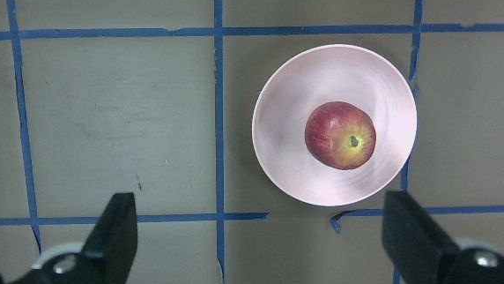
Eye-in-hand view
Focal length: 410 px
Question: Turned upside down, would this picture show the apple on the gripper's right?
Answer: no

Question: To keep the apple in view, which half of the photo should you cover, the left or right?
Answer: left

